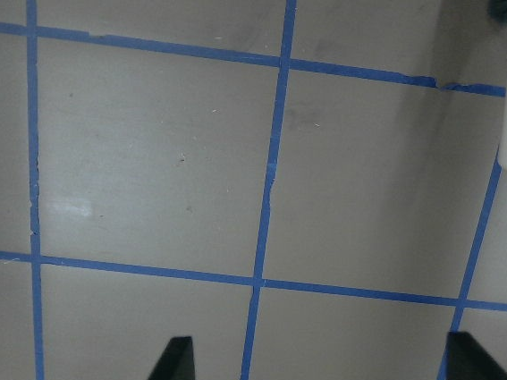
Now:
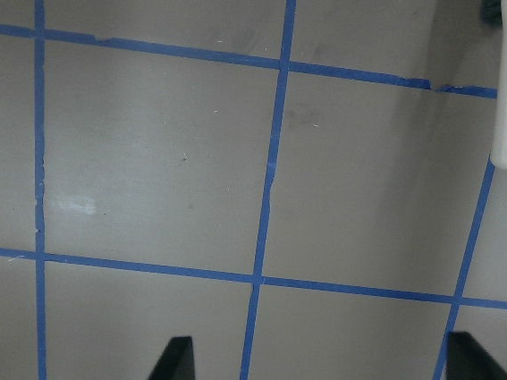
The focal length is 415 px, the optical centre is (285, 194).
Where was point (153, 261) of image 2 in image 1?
[151, 264]
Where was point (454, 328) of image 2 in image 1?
[458, 330]
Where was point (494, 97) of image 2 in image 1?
[501, 95]
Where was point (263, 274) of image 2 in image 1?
[263, 276]
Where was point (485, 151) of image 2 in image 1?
[491, 151]
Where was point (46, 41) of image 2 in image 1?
[38, 39]
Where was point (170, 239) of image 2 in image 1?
[168, 241]
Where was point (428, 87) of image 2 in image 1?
[434, 85]
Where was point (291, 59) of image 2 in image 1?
[292, 56]
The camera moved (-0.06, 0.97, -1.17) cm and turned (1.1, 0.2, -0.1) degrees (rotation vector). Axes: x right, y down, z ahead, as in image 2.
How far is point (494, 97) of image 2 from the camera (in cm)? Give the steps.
Match in image 1: (501, 95)
Lens distortion: small
With the camera's turn undone = (501, 95) rotated by (-1.1, -0.2, 0.1) degrees = (498, 104)
Shift in y = 104 - 97 = 7 px, too small to triangulate
Estimated depth ≈ 43.6 cm
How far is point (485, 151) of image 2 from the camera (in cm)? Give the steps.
Match in image 1: (491, 151)
Lens distortion: small
With the camera's turn undone = (491, 151) rotated by (-1.1, -0.2, 0.1) degrees = (489, 159)
Shift in y = 159 - 151 = 8 px, too small to triangulate
Estimated depth ≈ 45.0 cm
